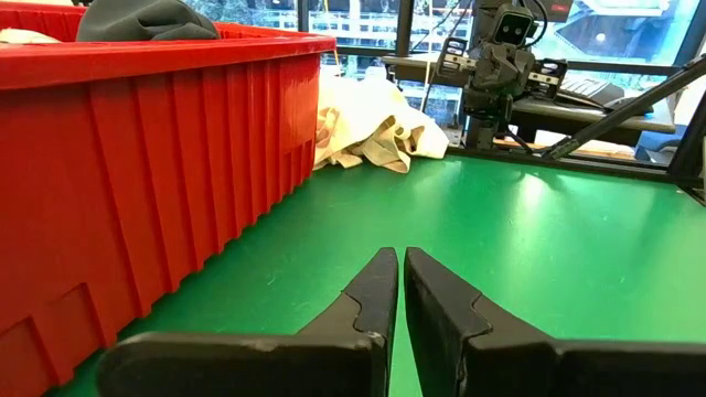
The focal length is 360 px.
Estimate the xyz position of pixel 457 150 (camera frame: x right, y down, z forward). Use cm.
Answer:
(21.9, -11.2, 77.1)

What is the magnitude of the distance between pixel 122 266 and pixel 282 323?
0.445 feet

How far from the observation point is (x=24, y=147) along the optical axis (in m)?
0.179

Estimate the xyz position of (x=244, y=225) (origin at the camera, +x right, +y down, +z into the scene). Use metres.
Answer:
(-0.133, 0.027, 0.424)

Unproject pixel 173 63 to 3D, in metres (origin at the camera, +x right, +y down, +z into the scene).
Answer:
(-0.125, -0.095, 0.243)

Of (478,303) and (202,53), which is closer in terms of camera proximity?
(478,303)

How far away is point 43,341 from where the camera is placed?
216 millimetres

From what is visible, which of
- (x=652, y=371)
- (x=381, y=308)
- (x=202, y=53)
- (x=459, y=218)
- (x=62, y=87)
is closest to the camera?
(x=652, y=371)

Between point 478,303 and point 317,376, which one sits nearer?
point 317,376

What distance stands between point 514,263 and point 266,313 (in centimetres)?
28.6

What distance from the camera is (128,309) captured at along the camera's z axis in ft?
0.922

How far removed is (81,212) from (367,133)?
44.8 cm

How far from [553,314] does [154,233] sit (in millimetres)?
368

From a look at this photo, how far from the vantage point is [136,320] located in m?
0.312

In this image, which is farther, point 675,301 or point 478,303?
point 675,301

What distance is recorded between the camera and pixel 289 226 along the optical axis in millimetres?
472

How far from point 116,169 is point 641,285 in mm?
513

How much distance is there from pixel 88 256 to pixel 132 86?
115 millimetres

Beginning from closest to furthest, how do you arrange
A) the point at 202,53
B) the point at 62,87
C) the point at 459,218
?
the point at 62,87
the point at 202,53
the point at 459,218

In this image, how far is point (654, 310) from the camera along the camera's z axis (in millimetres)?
354

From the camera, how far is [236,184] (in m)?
0.383

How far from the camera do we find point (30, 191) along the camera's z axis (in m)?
0.187

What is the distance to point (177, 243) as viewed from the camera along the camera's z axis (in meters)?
0.316
